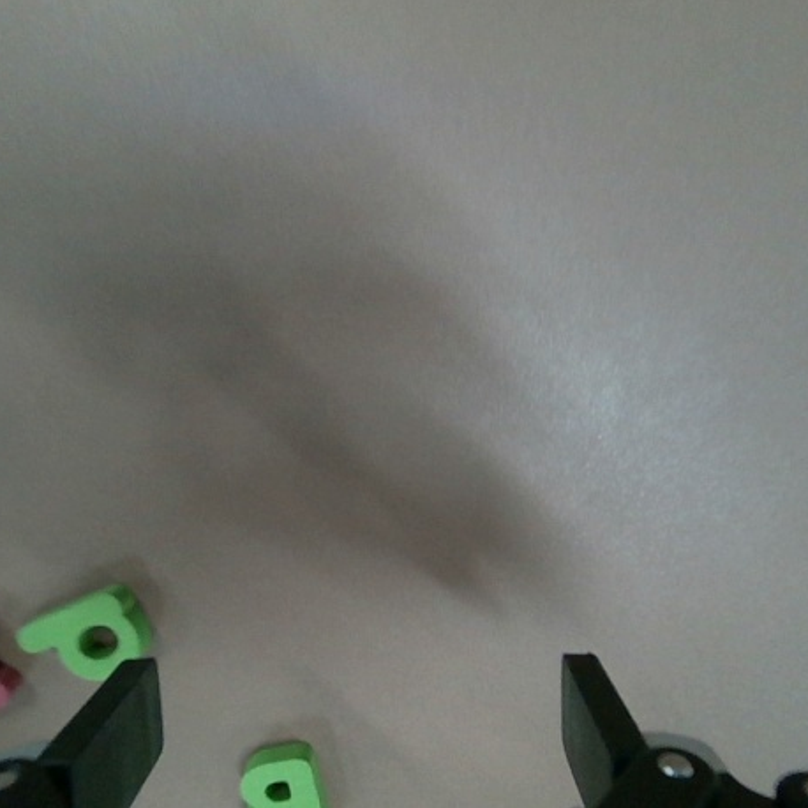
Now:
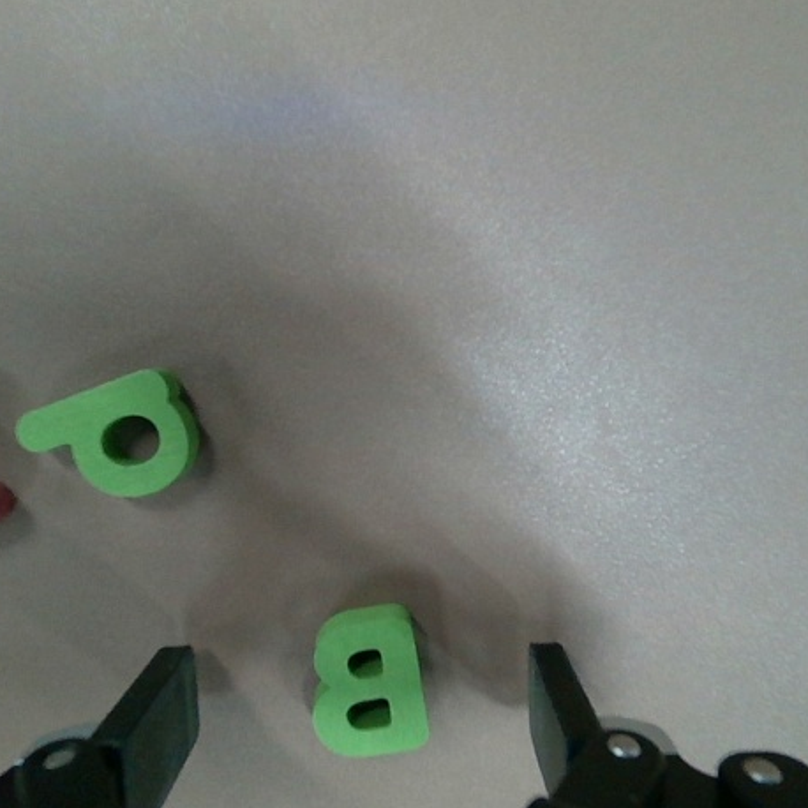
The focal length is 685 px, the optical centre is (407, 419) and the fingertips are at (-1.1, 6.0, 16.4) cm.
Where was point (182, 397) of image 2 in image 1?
[136, 607]
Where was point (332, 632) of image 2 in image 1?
[253, 767]
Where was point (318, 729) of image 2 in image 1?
out of view
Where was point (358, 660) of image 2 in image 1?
[272, 789]
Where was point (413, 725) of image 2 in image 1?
out of view
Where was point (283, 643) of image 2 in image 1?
[217, 774]
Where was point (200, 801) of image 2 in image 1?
out of view
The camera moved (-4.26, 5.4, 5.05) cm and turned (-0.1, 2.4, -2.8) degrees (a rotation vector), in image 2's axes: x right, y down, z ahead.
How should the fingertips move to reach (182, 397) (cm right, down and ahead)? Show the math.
Match in image 1: (136, 607)
Lens distortion: small
With the camera's turn undone = (136, 607) rotated by (0.1, -2.4, 2.8) degrees = (93, 595)
Shift in y = 595 - 397 = 198 px
Pixels from centre = 595 - 419 = 176 px
Depth = (focal length * move down - pixels from centre * move ahead) / shift = (685 * 5.4 - 176 * 5.05) / 198 = (3699 - 888.8) / 198 = 2810.2 / 198 = 14.2 cm
Right of the camera = (x - centre x) * depth / focal length = (182 - 407) * 14.2 / 685 = -4.7 cm
Down from the camera = (y - centre y) * depth / focal length = (397 - 419) * 14.2 / 685 = -0.5 cm
Offset = (right, down, depth) - fingertips = (-4.7, -0.5, 14.2) - (-1.1, 6.0, 16.4) = (-3.6, -6.5, -2.2) cm
Is that point where the fingertips would close? no
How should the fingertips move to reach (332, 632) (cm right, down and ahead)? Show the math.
Match in image 1: (253, 767)
Lens distortion: small
With the camera's turn undone = (253, 767) rotated by (0.1, -2.4, 2.8) degrees = (206, 761)
Shift in y = 761 - 632 = 129 px
Pixels from centre = 761 - 419 = 342 px
Depth = (focal length * move down - pixels from centre * move ahead) / shift = (685 * 5.4 - 342 * 5.05) / 129 = (3699 - 1727.1) / 129 = 1971.9 / 129 = 15.3 cm
Right of the camera = (x - centre x) * depth / focal length = (332 - 407) * 15.3 / 685 = -1.7 cm
Down from the camera = (y - centre y) * depth / focal length = (632 - 419) * 15.3 / 685 = 4.8 cm
Offset = (right, down, depth) - fingertips = (-1.7, 4.8, 15.3) - (-1.1, 6.0, 16.4) = (-0.6, -1.2, -1.1) cm
Is that point where the fingertips would close? maybe
